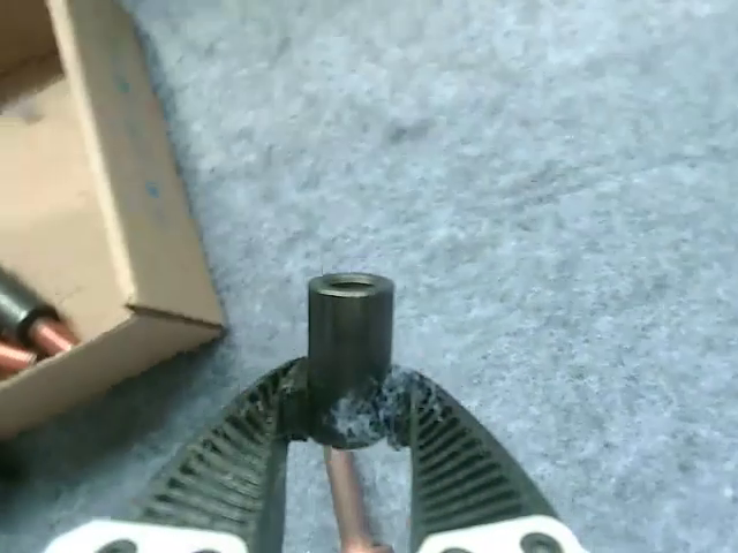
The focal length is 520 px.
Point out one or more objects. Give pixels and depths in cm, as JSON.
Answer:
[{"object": "black sleeve", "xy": [351, 330], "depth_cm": 10.5}]

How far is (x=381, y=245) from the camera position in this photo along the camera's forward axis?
0.186 m

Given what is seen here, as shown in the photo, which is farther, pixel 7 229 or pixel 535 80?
pixel 7 229

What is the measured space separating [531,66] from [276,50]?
100mm

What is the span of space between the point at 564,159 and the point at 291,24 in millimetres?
121

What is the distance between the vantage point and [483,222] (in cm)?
18.0

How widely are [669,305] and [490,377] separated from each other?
0.060 meters

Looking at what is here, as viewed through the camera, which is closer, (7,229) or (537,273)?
(537,273)

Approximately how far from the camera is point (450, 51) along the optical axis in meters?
0.195

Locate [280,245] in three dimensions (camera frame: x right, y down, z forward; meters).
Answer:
(-0.038, -0.012, 0.194)

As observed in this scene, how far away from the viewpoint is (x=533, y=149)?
182 mm

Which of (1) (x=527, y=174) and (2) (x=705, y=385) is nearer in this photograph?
(2) (x=705, y=385)

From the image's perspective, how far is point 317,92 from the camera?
202 millimetres

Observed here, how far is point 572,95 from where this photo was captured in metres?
0.183

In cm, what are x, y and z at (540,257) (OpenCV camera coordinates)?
(5.3, -0.7, 17.5)

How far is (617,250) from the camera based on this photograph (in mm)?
170

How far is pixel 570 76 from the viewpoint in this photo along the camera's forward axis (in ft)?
0.604

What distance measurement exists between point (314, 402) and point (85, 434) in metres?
0.132
